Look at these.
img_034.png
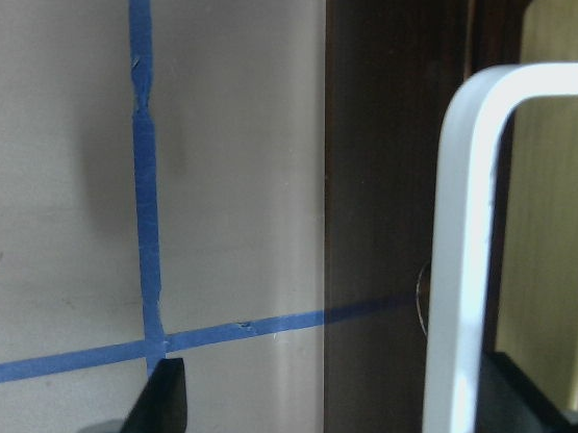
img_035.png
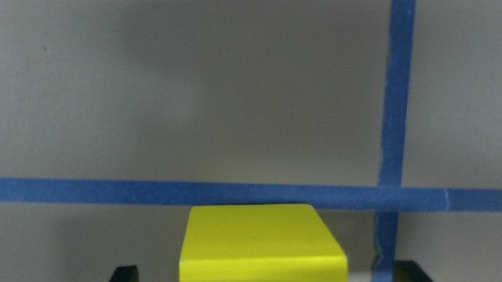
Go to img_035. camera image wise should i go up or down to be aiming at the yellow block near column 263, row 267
up
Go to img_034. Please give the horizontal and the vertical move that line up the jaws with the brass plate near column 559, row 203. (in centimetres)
right: 5.6 and up: 5.9
